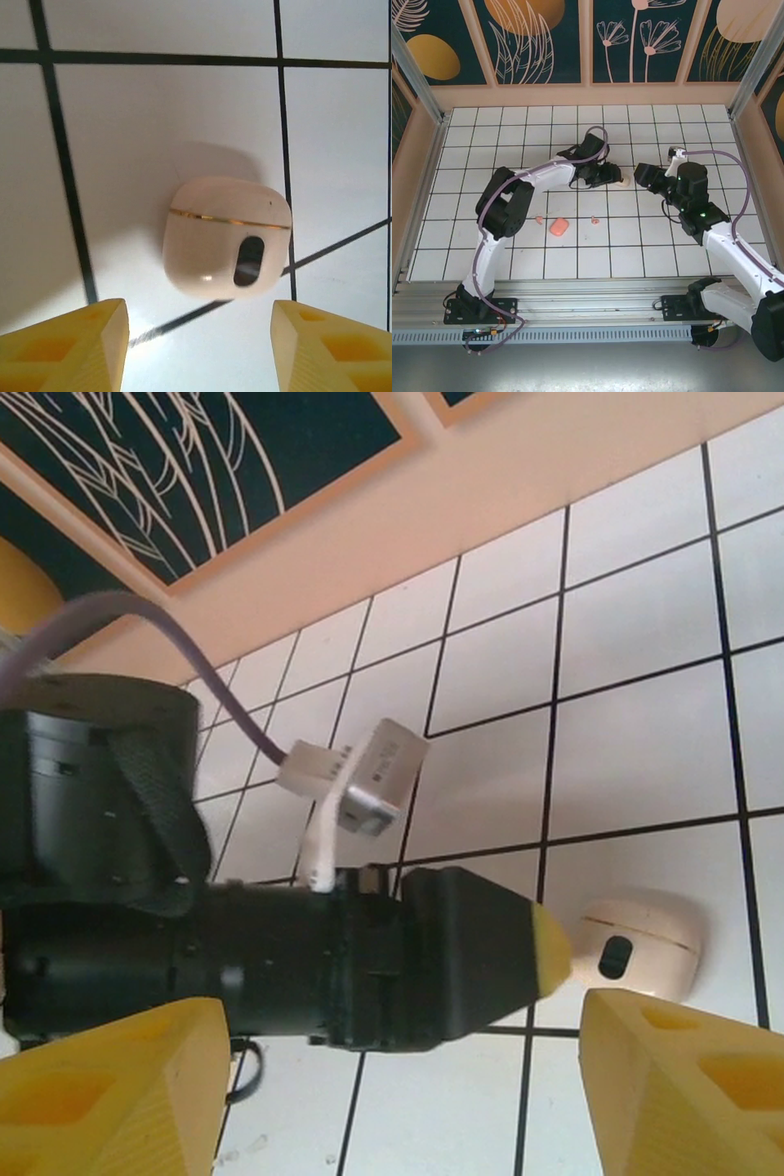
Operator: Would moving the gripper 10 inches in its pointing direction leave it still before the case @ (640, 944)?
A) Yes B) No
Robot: B
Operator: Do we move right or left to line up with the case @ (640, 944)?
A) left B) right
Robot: B
